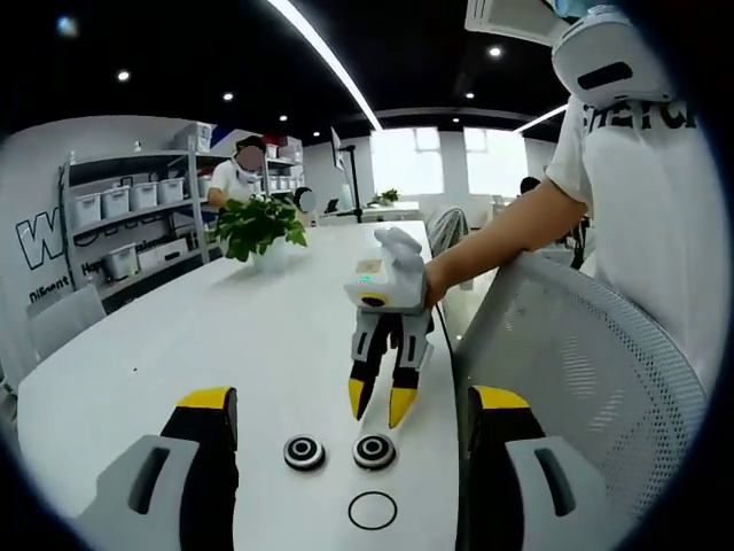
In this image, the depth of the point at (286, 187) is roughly 379.2 centimetres.
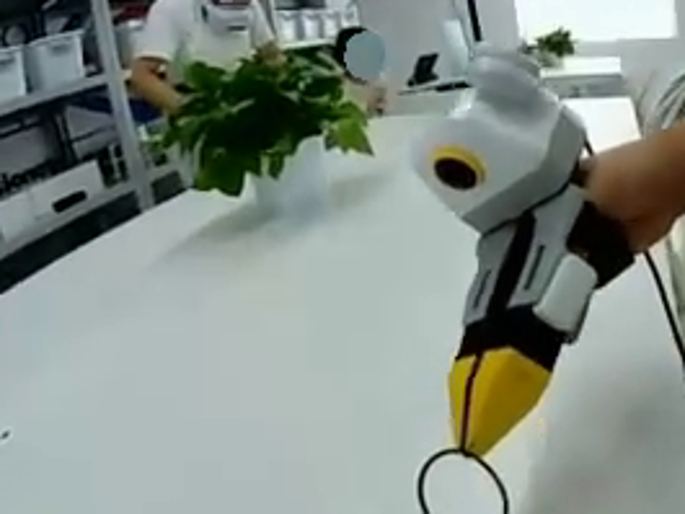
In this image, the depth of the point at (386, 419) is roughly 37.8 centimetres.
